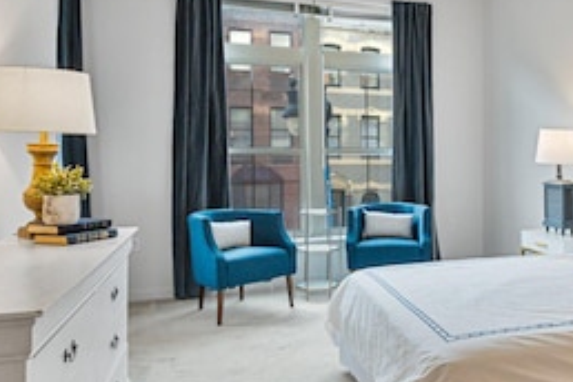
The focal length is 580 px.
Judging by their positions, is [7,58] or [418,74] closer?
[7,58]

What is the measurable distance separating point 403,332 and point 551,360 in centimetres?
58

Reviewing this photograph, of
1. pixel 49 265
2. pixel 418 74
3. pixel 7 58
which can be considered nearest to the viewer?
pixel 49 265

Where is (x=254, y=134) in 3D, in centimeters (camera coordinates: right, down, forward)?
(-23, -53, 556)

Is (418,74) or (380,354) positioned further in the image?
(418,74)

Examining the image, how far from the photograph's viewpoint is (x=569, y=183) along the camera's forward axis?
12.7ft

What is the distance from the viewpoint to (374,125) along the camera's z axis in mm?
5701

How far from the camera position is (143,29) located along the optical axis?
17.0 feet

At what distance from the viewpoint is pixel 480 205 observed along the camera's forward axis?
5723 mm

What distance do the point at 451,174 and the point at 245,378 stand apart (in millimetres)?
3188

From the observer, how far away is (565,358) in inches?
74.5

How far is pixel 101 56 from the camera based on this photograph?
5159 millimetres

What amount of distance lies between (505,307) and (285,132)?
11.6ft

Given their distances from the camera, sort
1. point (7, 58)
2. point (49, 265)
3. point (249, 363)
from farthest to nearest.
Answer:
point (249, 363)
point (7, 58)
point (49, 265)

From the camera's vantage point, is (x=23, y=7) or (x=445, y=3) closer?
(x=23, y=7)

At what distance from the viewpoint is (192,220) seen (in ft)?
15.4

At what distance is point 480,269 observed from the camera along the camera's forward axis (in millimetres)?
3028

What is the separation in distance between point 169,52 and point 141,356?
8.35ft

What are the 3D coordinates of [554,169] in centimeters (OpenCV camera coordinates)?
(224, -17, 452)

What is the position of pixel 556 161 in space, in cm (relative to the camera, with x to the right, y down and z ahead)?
(198, -21, 394)

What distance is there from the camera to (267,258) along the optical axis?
14.9ft

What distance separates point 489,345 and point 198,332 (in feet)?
8.85

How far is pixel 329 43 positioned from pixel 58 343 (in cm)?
438
